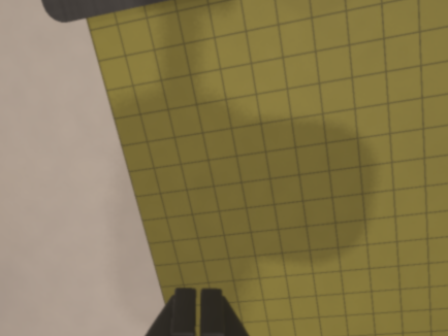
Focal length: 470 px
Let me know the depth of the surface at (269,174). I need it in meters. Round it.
roughly 0.21 m

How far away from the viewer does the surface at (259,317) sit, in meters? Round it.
roughly 0.24 m

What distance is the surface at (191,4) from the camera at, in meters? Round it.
roughly 0.19 m

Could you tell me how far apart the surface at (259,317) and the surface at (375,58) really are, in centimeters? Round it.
roughly 13 cm

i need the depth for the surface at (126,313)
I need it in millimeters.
roughly 1327 mm

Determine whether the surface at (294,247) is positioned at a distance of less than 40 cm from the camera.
yes

